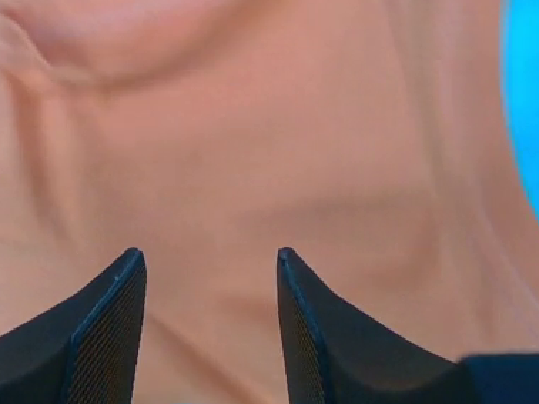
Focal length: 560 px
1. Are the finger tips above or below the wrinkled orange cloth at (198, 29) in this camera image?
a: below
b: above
a
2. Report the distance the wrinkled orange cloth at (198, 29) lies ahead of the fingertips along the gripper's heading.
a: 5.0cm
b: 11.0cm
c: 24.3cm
b
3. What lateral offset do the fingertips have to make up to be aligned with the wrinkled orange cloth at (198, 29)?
Left 0.6cm
